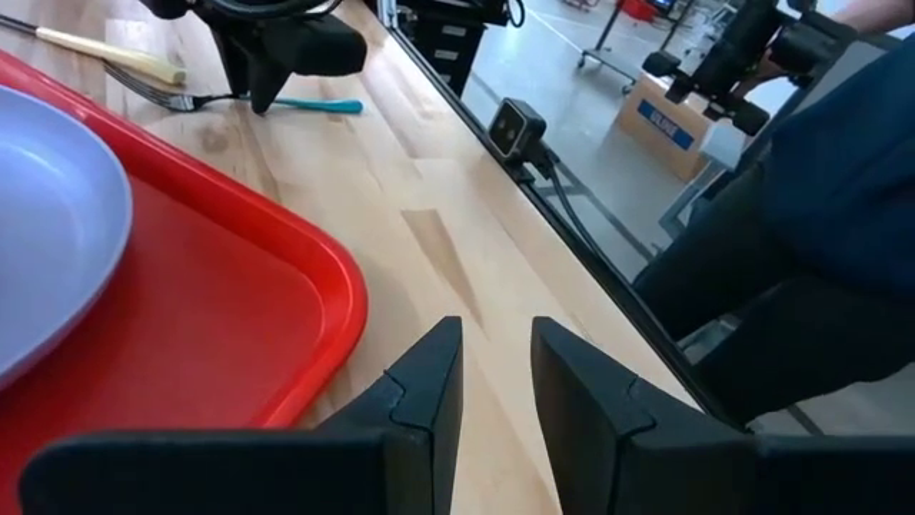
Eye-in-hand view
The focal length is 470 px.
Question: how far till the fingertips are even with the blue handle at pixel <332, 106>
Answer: The blue handle at pixel <332, 106>: 36.2 cm.

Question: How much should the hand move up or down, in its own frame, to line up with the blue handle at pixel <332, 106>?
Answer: Go 4.5 cm up.

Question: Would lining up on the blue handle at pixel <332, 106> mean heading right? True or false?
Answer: false

